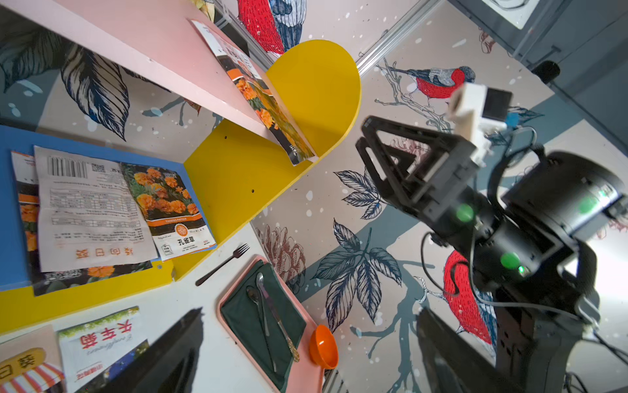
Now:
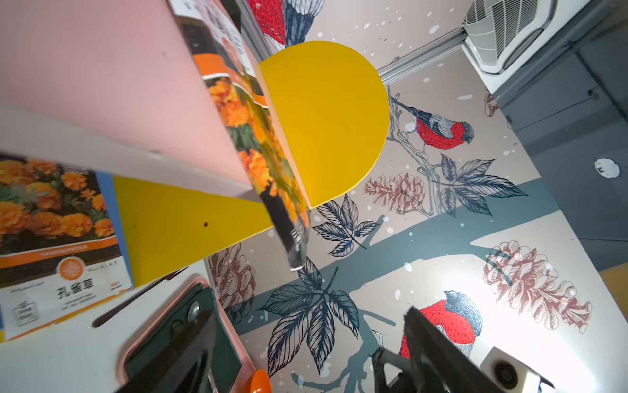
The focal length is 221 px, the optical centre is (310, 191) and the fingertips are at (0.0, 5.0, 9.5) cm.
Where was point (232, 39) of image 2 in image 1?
[243, 60]
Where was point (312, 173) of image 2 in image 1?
[312, 133]
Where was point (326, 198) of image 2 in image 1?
[327, 148]
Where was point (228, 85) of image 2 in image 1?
[244, 81]
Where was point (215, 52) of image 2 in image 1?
[235, 68]
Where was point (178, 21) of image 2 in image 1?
[216, 57]
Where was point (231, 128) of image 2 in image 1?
[249, 100]
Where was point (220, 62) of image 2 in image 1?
[238, 71]
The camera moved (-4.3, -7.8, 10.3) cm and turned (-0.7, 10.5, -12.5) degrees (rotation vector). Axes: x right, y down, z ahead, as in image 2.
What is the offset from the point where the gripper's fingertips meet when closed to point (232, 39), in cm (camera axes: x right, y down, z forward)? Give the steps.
In image 1: (243, 60)
Lens distortion: small
Without the rotation = (243, 60) rotated by (0.7, -10.5, 12.5) degrees = (229, 31)
Disparity in y = 31 - 39 = -8 px, too small to triangulate
Depth by eye: about 16.8 cm
Right of the camera: about -5.9 cm
Down from the camera: about -10.9 cm
From the fingertips = (right, down, depth) - fingertips = (-5.9, -10.9, 16.8) - (0.0, 5.0, 9.5) = (-5.9, -15.9, 7.3) cm
Between the fingers? no
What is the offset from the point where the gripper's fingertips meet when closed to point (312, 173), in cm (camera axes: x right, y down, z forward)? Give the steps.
In image 1: (312, 133)
Lens distortion: small, but non-square pixels can throw off triangulation
Depth by eye: about 26.7 cm
Right of the camera = (x - centre x) * depth / focal length = (312 - 310) * 26.7 / 221 = 0.2 cm
Down from the camera = (y - centre y) * depth / focal length = (173 - 191) * 26.7 / 221 = -2.2 cm
From the fingertips = (right, down, depth) - fingertips = (0.2, -2.2, 26.7) - (0.0, 5.0, 9.5) = (0.2, -7.2, 17.2) cm
Between the fingers? no
